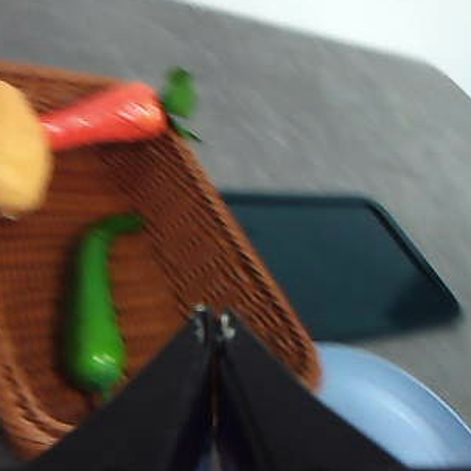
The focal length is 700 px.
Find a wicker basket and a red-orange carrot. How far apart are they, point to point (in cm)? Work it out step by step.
Wicker basket: at (193, 255), depth ≈ 47.1 cm
Red-orange carrot: at (125, 112), depth ≈ 49.9 cm
Difference in the image plane ≈ 11.0 cm
Depth difference = 49.9 − 47.1 = 2.8 cm
Total distance = √(difference in the image plane² + depth difference²) = √(11.0² + 2.8²) = 11.4 cm
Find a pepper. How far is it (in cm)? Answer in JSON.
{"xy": [94, 341], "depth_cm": 36.9}
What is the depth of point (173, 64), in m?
0.748
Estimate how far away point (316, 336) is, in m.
0.523
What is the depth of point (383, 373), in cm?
50.7
